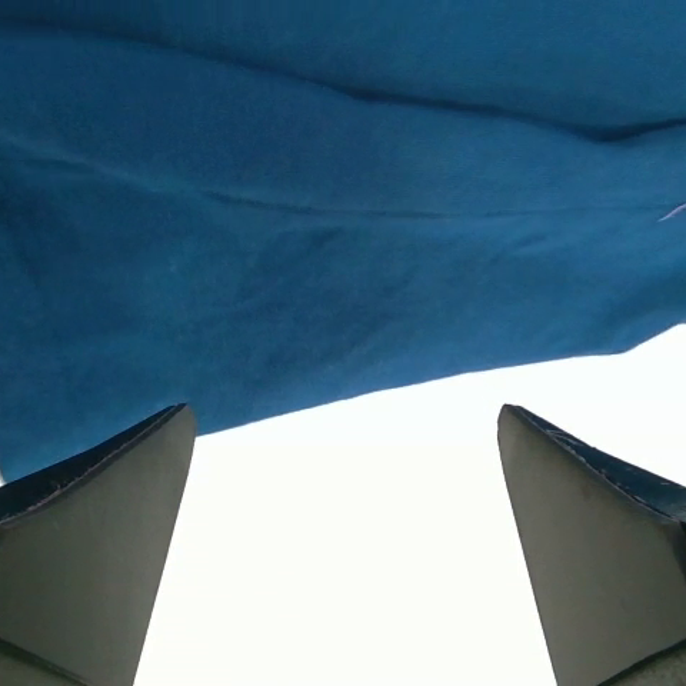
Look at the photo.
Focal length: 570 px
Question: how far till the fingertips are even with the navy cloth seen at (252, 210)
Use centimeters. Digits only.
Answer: 6.4

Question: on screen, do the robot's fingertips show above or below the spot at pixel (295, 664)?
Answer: above

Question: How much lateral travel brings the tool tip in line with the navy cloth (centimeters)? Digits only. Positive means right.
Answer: -2.4

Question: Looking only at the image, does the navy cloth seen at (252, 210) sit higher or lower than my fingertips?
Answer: higher

